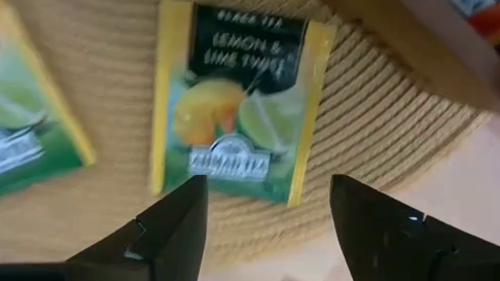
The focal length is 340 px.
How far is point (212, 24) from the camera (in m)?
0.124
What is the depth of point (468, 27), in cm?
9.1
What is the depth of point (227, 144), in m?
0.137
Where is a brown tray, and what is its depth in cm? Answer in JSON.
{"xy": [411, 24], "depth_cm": 9.9}
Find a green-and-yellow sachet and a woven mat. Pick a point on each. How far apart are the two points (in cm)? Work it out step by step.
Green-and-yellow sachet: at (238, 102), depth ≈ 13.3 cm
Woven mat: at (381, 107), depth ≈ 14.1 cm
Difference across the image ≈ 6.0 cm
Depth difference = 14.1 - 13.3 = 0.8 cm
Total distance = √(difference across the image² + depth difference²) = √(6.0² + 0.8²) = 6.1 cm
